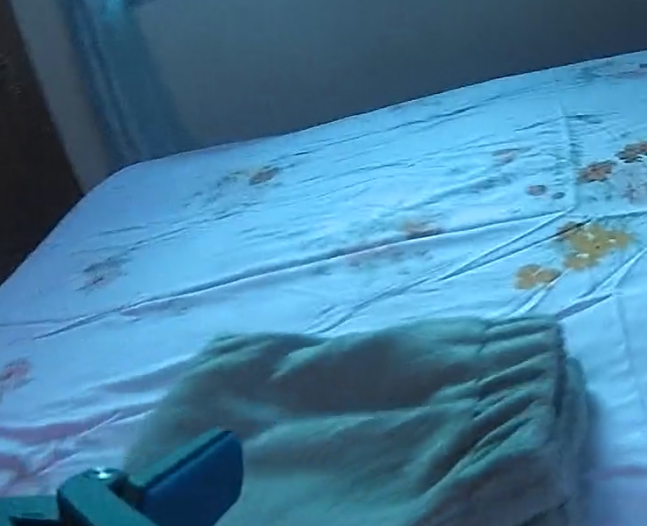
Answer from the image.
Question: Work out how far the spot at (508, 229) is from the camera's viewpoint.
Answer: 0.607 meters

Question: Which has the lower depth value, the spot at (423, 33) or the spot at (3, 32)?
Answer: the spot at (423, 33)

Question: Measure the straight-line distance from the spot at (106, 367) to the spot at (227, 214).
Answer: 0.363 meters

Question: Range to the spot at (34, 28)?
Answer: 1.777 meters

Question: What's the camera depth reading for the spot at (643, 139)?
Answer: 0.691 meters

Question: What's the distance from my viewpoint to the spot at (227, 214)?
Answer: 0.976 meters

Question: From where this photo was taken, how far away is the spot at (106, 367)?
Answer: 0.675 meters

